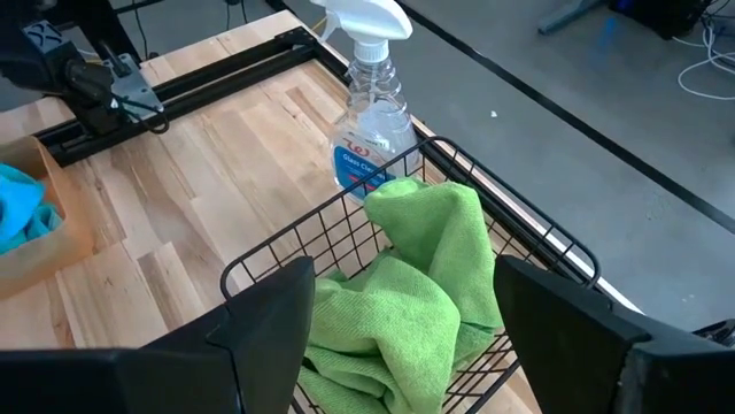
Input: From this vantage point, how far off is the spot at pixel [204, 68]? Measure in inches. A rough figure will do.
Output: 26 in
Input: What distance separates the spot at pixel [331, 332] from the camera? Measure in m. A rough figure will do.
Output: 0.27 m
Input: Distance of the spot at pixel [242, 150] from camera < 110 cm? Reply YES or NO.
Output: YES
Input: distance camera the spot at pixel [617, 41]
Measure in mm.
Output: 2257 mm
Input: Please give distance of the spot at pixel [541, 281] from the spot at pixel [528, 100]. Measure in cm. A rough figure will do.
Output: 210 cm
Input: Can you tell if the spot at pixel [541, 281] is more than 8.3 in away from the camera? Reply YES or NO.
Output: NO
